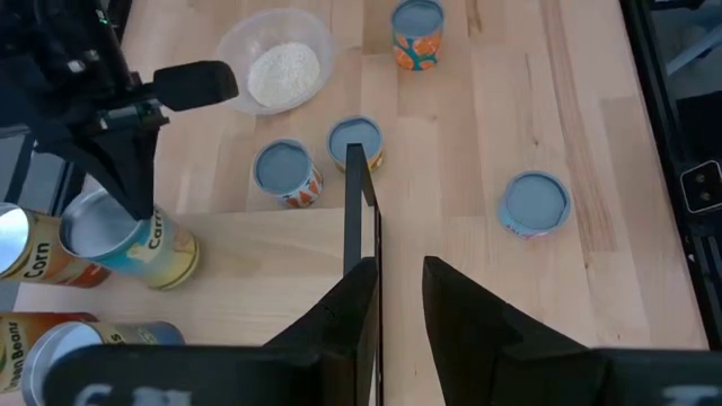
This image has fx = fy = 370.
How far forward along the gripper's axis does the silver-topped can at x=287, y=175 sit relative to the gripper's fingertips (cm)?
roughly 28.3 centimeters
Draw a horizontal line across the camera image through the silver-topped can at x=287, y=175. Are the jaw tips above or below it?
below
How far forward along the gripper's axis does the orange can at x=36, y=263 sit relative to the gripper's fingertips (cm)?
roughly 18.2 centimeters
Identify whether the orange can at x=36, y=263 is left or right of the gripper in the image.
left
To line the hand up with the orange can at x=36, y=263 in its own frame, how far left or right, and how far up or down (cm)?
left by 29.7 centimeters, down by 9.9 centimeters
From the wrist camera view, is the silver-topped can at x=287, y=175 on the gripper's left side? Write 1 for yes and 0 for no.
1
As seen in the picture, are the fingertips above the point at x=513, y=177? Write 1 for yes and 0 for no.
0
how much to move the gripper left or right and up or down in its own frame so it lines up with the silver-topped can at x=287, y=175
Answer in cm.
left by 9.4 centimeters, down by 4.7 centimeters
